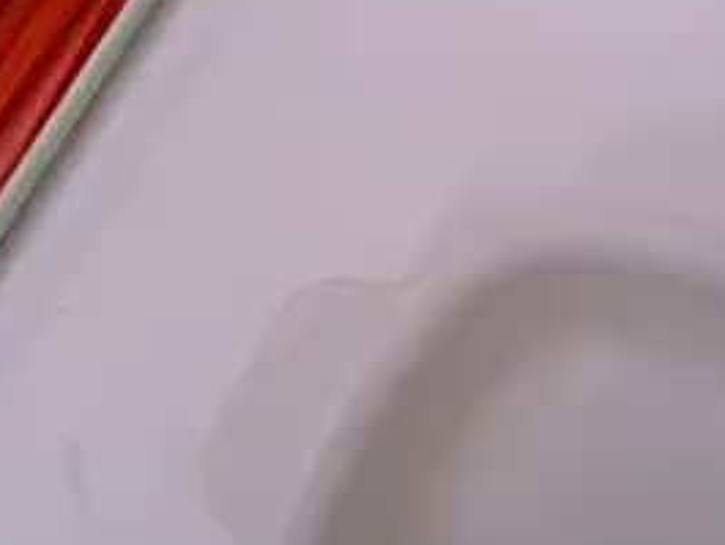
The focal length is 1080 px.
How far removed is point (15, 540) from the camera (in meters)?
0.28

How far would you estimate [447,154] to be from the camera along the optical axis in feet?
0.94

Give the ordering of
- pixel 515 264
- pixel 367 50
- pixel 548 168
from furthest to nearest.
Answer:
pixel 367 50, pixel 548 168, pixel 515 264

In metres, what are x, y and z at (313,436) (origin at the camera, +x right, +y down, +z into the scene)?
(-0.010, 0.034, 0.228)

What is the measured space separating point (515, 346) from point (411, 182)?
5.7 centimetres

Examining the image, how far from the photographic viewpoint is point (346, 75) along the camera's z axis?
0.30 m

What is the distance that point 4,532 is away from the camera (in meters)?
0.28

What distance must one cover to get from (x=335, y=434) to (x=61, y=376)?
0.10m

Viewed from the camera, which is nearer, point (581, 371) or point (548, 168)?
point (581, 371)

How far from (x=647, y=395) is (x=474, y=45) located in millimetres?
106

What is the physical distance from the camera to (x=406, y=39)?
298 millimetres

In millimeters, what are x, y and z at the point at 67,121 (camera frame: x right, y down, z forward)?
(-84, -43, 302)

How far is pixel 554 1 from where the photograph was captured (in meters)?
0.29

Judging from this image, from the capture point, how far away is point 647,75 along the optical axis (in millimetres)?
280

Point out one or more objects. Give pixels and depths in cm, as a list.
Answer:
- shallow white dish [307, 376]: 23.4 cm

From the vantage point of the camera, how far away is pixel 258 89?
30.3cm

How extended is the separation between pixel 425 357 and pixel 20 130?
14.2 centimetres

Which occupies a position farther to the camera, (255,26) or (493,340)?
(255,26)
